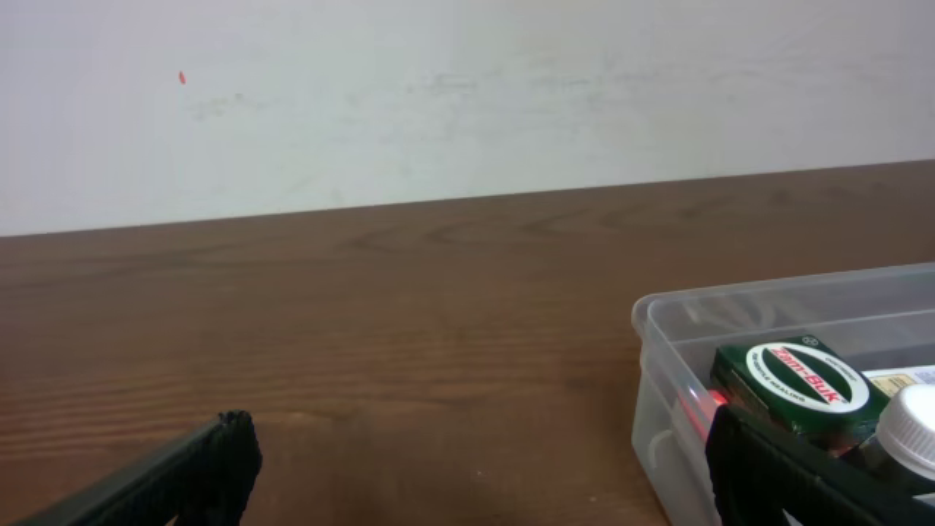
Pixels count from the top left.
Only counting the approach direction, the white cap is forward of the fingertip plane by 0.052 m.
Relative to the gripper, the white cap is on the right.
